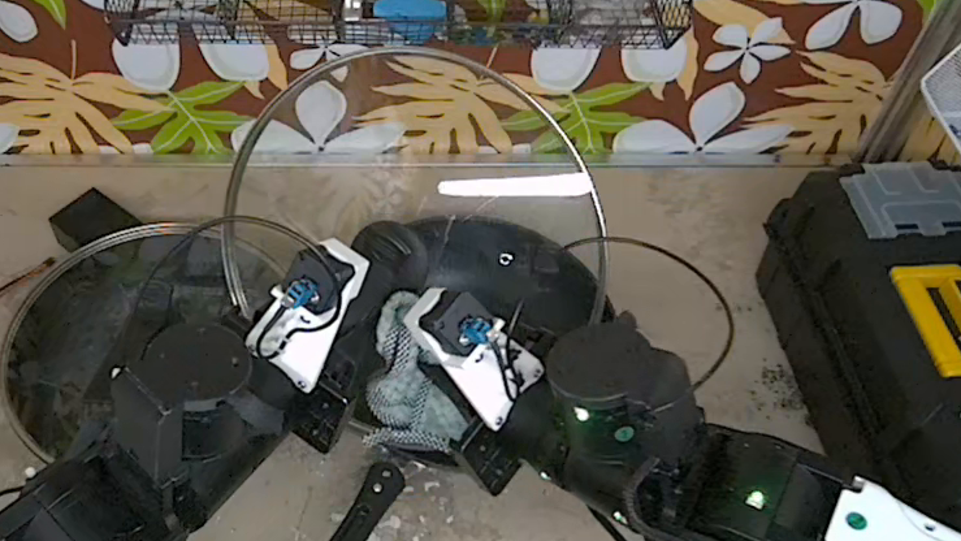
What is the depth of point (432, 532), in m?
0.92
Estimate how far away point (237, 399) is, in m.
0.49
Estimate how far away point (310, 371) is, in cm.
59.9
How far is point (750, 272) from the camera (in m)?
1.12
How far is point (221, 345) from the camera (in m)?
0.52
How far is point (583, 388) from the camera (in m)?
0.50
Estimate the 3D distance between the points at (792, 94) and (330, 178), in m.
0.67
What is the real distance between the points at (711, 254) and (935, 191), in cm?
25.3
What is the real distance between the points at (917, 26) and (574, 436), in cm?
87.7
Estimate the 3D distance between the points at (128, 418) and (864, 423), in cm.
70.0
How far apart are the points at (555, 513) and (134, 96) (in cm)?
70.4
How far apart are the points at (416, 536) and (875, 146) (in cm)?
80.2
